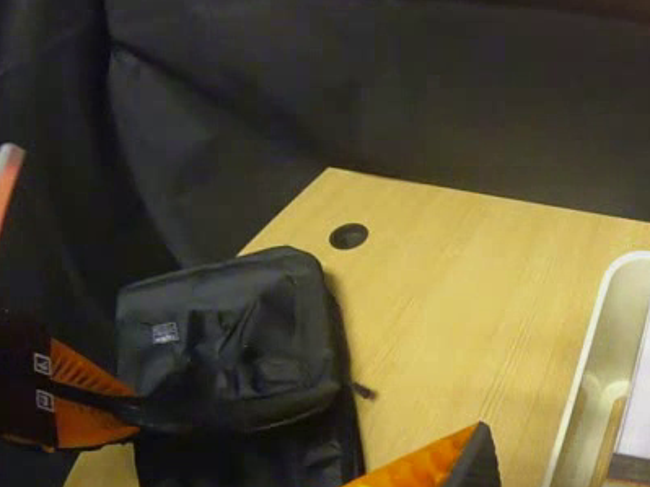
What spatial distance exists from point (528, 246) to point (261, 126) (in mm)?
528

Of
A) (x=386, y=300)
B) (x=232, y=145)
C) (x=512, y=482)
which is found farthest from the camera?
(x=232, y=145)

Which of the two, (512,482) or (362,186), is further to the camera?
(362,186)

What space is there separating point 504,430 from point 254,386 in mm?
237

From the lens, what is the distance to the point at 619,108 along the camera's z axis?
0.463 metres

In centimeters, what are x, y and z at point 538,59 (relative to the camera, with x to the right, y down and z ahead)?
(20.7, -22.0, 48.2)

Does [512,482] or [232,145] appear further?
[232,145]

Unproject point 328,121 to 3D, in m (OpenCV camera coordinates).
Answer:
(-0.004, -0.202, 0.785)

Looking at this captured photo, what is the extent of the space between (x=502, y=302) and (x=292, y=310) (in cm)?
23.3

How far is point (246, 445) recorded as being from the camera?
47.6 centimetres

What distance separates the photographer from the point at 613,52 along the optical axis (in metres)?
0.417

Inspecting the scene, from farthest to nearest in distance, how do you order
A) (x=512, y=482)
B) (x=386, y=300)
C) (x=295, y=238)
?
1. (x=295, y=238)
2. (x=386, y=300)
3. (x=512, y=482)

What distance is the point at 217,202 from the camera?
107.1 centimetres

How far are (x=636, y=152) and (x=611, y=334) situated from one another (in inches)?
10.27

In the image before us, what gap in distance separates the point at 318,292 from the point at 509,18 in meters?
0.376

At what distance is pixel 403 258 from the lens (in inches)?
26.23

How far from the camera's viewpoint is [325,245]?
734 millimetres

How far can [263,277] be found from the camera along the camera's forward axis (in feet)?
1.948

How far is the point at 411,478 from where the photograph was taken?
124 millimetres

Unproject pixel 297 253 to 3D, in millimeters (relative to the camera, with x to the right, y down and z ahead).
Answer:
(-33, 12, 610)

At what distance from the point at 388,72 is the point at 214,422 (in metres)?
0.488

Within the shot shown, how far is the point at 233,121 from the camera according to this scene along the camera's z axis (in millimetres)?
951

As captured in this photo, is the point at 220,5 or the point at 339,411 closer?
the point at 339,411
